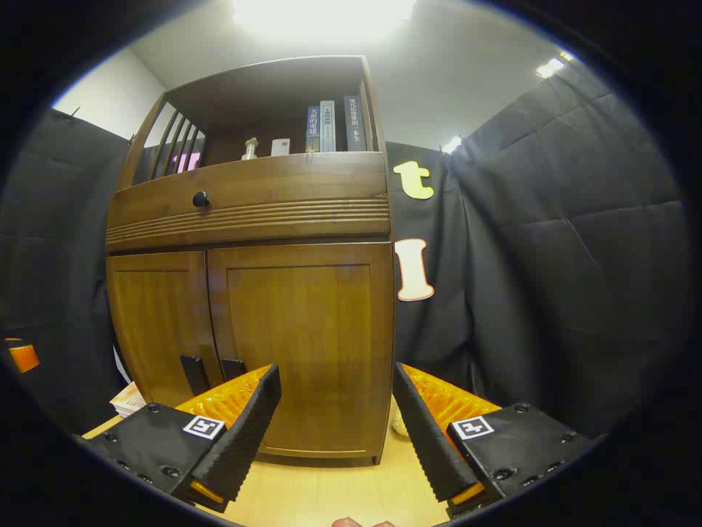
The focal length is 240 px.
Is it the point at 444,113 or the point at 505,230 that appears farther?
the point at 444,113

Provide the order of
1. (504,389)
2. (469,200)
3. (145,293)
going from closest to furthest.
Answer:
(145,293)
(504,389)
(469,200)

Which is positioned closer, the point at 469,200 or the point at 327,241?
the point at 327,241

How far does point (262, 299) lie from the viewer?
1.018 feet

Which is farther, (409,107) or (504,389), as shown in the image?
(409,107)

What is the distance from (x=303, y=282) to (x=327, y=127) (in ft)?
1.31

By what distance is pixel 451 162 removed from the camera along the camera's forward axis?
1087 millimetres

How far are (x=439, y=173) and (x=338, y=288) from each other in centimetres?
113.2

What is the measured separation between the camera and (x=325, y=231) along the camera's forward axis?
1.039ft

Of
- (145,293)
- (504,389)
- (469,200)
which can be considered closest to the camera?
(145,293)

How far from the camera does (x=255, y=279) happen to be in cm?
30.9

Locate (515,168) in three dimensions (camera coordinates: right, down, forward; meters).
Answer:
(0.650, -0.422, 0.677)

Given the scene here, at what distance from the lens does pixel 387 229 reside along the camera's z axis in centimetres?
32.5

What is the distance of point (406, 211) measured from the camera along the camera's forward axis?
42.13 inches

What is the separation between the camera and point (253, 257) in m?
0.31

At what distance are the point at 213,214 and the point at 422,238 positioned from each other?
923mm

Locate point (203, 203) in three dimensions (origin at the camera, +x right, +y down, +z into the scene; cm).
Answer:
(-22.0, -10.4, 29.3)

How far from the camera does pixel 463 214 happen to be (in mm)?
1033

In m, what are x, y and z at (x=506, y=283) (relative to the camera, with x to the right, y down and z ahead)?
(0.636, 0.088, 0.804)

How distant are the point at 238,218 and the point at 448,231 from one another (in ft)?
3.21

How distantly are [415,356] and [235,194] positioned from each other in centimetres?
101.5

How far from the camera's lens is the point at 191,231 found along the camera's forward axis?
30.1 centimetres

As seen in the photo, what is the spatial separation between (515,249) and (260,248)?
34.30 inches
